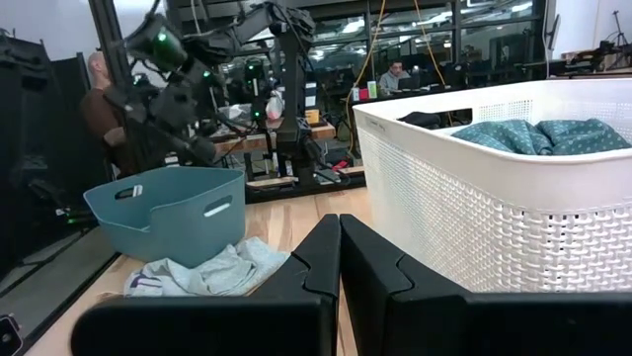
(1) The spot at pixel (146, 201) is it farther from camera than the spot at pixel (397, 56)?
Solution: nope
(2) Of the two, the spot at pixel (379, 50) and the spot at pixel (350, 225), which is closest to the camera?
Solution: the spot at pixel (350, 225)
(3) What's the camera's distance to the spot at pixel (482, 302) (inches)?
Solution: about 1.4 inches
(4) Estimate the distance between the camera and the spot at pixel (606, 277). (Unit: inches)
Solution: about 5.9 inches
(5) From the camera's point of view, is the spot at pixel (529, 37) more than 300 inches away?
Solution: nope
(6) Let me check the distance from the spot at pixel (379, 50) to the spot at pixel (397, 56). (Unit: inches)
Solution: about 8.8 inches
